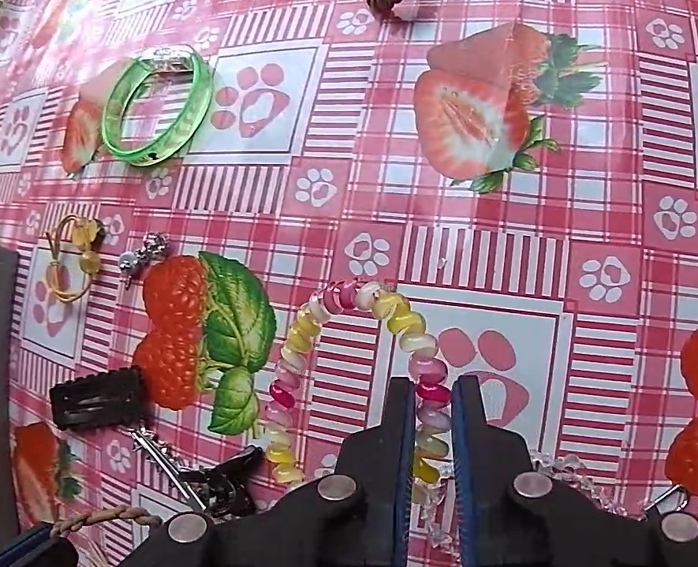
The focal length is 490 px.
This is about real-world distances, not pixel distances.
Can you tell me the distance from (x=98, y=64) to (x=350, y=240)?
25.7cm

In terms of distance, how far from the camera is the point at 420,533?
0.18m

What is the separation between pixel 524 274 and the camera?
0.18 m

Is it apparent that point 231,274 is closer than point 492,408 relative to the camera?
No

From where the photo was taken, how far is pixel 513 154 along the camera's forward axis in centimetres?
19.2

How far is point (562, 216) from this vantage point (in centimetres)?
18.3

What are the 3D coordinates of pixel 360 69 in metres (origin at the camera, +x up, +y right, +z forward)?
(0.105, 0.003, 0.224)

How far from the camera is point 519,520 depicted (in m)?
0.07

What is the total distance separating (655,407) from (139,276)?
0.842ft

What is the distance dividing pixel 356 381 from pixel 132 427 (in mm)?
134

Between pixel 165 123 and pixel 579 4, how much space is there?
0.778 feet

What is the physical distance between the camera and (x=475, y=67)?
0.20 metres

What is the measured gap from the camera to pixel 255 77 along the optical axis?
0.805 ft

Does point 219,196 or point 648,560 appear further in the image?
point 219,196

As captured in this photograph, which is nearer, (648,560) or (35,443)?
(648,560)

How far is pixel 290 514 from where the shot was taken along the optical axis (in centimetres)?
7.2

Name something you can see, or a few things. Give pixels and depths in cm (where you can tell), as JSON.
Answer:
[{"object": "strawberry tablecloth", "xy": [599, 47], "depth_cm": 18.5}, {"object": "pastel bead bracelet", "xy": [315, 355]}]

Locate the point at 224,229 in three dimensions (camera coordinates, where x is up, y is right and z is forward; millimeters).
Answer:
(26, -62, 235)
